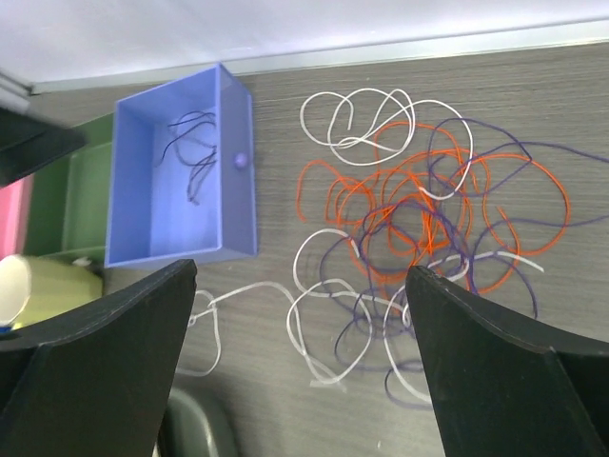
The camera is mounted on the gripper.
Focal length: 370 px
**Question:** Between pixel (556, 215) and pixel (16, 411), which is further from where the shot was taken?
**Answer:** Between pixel (16, 411) and pixel (556, 215), the more distant from the lens is pixel (556, 215).

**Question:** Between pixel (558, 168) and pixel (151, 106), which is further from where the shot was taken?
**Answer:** Between pixel (151, 106) and pixel (558, 168), the more distant from the lens is pixel (151, 106).

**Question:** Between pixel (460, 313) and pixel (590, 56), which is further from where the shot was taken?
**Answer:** Between pixel (590, 56) and pixel (460, 313), the more distant from the lens is pixel (590, 56).

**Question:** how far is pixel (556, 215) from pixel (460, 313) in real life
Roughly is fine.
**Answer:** The 3D distance between pixel (460, 313) and pixel (556, 215) comes to 308 mm.

